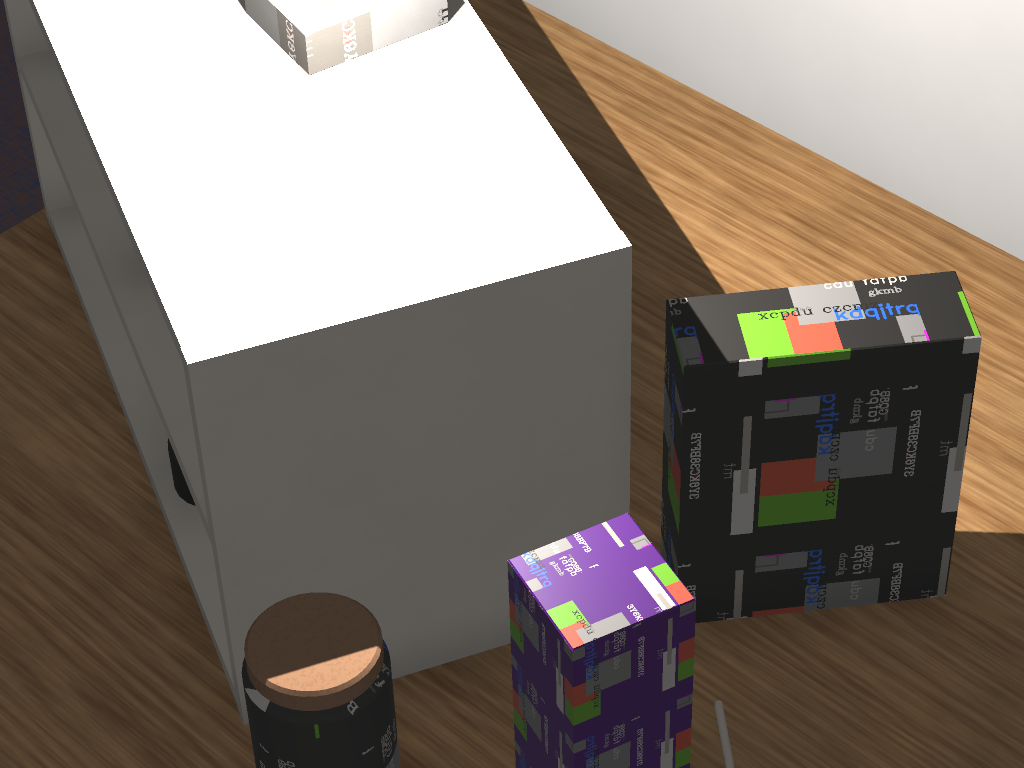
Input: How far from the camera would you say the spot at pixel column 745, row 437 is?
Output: approximately 1.34 m
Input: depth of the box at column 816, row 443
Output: approximately 1.35 m
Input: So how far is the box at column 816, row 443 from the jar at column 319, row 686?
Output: approximately 0.32 m
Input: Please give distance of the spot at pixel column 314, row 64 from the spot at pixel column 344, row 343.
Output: approximately 0.22 m
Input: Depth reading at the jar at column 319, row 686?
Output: approximately 1.23 m
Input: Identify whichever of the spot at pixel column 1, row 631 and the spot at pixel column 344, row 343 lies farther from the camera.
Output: the spot at pixel column 1, row 631
